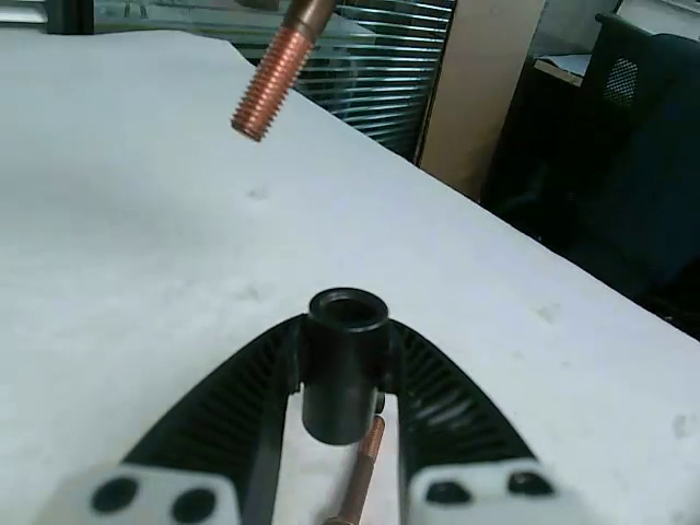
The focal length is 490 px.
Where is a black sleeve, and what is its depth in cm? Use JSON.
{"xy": [346, 366], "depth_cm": 12.3}
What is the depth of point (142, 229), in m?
0.348
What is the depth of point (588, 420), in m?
0.295
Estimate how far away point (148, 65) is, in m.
0.616
